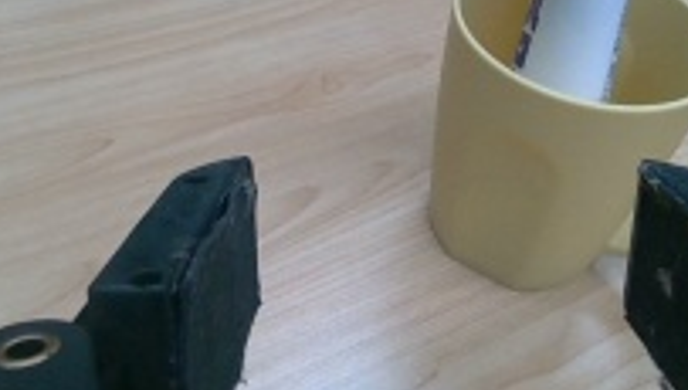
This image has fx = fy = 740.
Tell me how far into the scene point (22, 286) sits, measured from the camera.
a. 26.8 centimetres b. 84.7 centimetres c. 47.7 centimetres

a. 26.8 centimetres

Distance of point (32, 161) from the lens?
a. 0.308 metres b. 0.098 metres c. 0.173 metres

a. 0.308 metres

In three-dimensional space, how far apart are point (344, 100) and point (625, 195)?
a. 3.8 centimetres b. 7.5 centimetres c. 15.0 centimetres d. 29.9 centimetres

c. 15.0 centimetres

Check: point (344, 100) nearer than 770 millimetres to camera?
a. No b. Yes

b. Yes

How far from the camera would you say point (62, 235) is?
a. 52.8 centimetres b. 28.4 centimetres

b. 28.4 centimetres

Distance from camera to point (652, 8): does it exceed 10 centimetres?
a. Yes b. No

a. Yes

